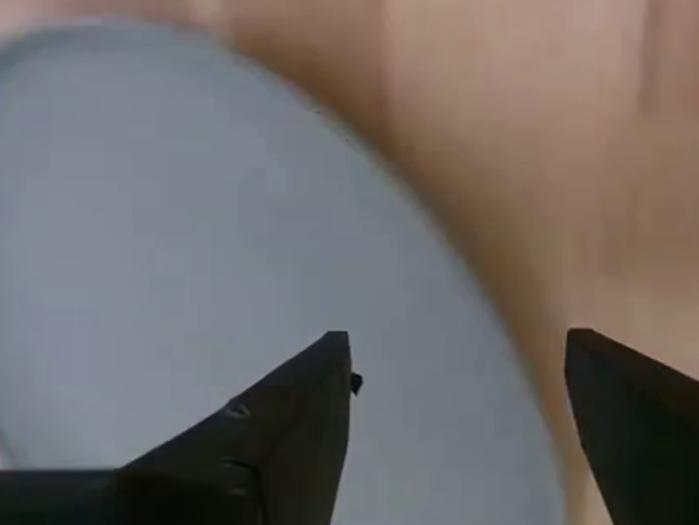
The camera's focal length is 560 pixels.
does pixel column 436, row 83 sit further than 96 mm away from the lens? Yes.
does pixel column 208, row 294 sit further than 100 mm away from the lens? Yes.
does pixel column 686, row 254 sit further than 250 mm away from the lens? No.
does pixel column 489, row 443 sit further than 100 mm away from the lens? Yes.
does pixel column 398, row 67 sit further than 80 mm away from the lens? Yes.
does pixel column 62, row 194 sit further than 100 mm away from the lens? Yes.
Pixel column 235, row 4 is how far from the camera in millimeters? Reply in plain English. From the look of it, pixel column 235, row 4 is 153 mm from the camera.
